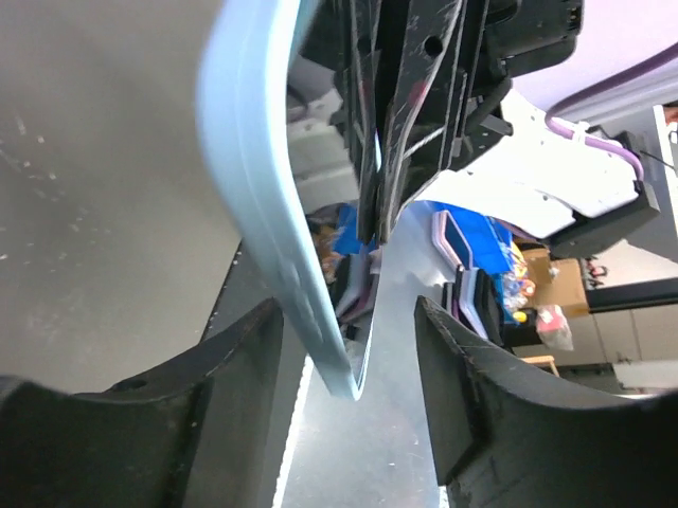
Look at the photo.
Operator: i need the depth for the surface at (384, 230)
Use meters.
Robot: ~0.163m
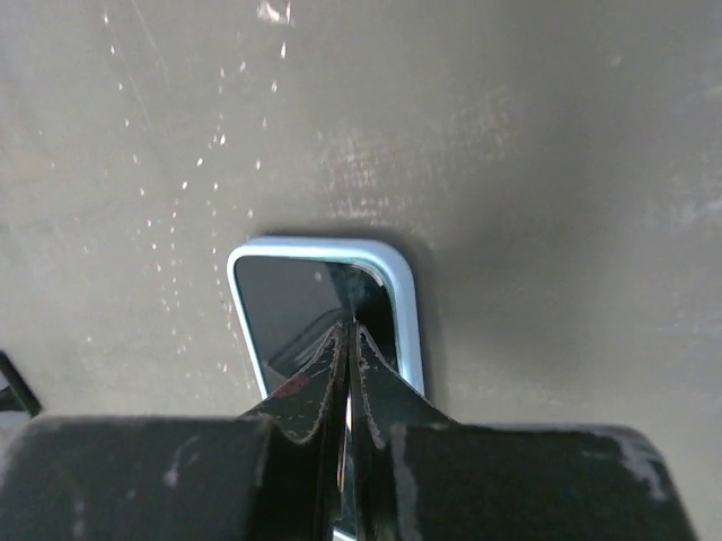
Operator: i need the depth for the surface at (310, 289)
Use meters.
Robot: ~0.156m
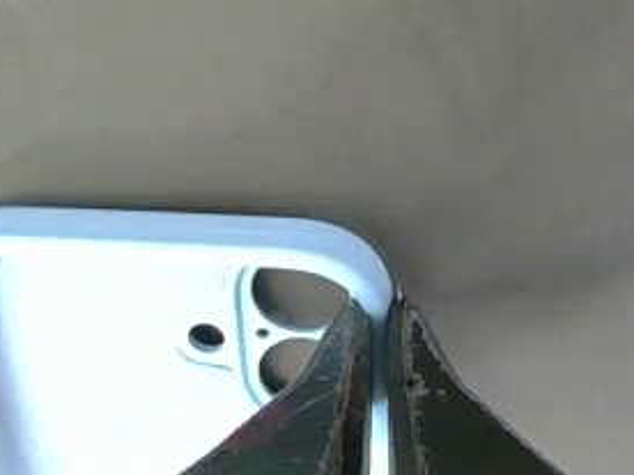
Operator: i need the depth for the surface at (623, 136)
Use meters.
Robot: ~0.140m
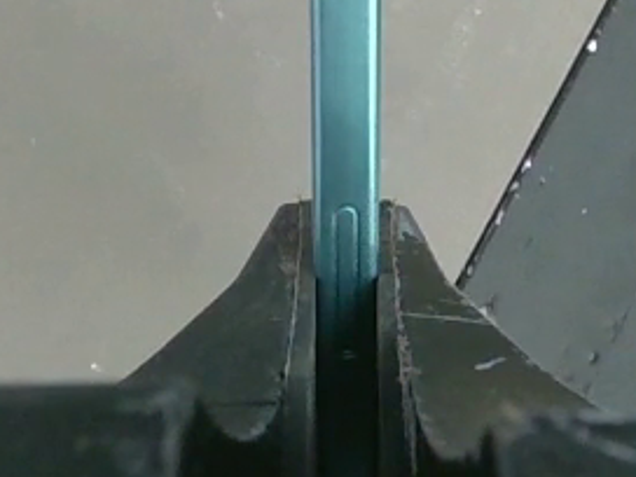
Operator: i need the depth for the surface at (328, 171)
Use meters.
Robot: ~0.105m
